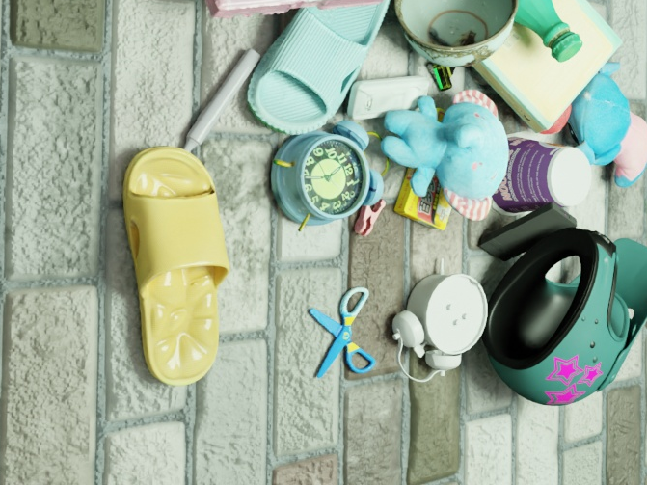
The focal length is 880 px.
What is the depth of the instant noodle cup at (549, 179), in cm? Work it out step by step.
Opposite edges: (500, 184), (592, 184)
Physical span parallel to the image plane: about 13.2 cm
Span in pixels = 592 - 500 = 92 px
Depth = focal length * physical span / span in pixels = 880 * 13.2 / 92 = 126.3 cm
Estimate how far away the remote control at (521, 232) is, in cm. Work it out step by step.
Opposite edges: (486, 252), (567, 212)
Physical span parallel to the image plane: about 12.7 cm
Span in pixels = sqrt((567 - 486)^2 + (252 - 212)^2) = 90 px
Depth = focal length * physical span / span in pixels = 880 * 12.7 / 90 = 124.2 cm
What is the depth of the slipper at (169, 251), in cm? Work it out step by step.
Opposite edges: (161, 146), (195, 382)
Physical span parallel to the image plane: about 25.6 cm
Span in pixels = sqrt((195 - 161)^2 + (382 - 146)^2) = 238 px
Depth = focal length * physical span / span in pixels = 880 * 25.6 / 238 = 94.7 cm
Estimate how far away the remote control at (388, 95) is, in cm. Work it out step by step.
Opposite edges: (348, 102), (428, 93)
Physical span parallel to the image plane: about 10.4 cm
Span in pixels = sqrt((428 - 348)^2 + (102 - 93)^2) = 81 px
Depth = focal length * physical span / span in pixels = 880 * 10.4 / 81 = 113.0 cm
